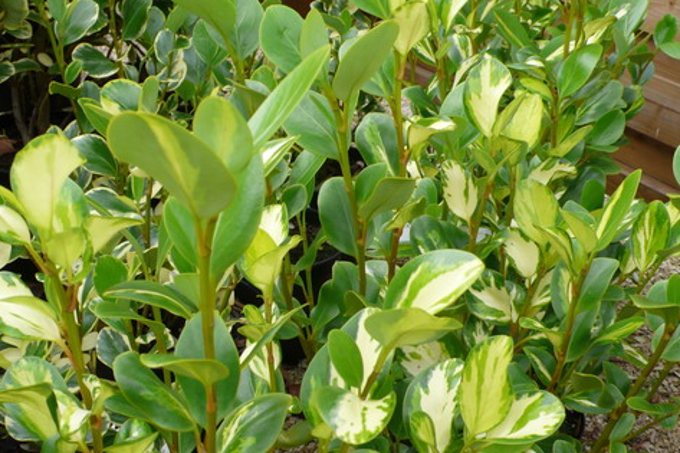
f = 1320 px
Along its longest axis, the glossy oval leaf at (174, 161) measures 8.0 cm.
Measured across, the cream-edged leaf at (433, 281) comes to 4.1 cm.
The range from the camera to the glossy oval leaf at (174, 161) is 73.8 cm.
